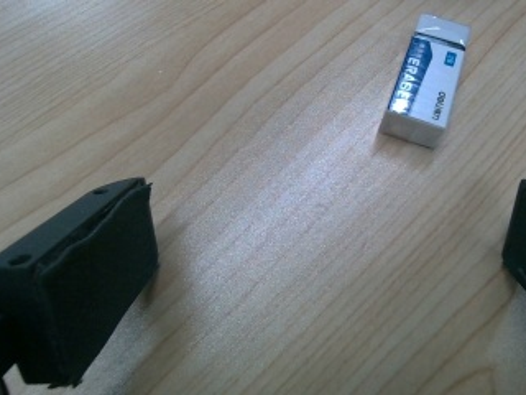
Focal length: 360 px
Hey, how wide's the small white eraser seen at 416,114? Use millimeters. 17 millimeters
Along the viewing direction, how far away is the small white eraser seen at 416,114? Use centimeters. 10 centimeters
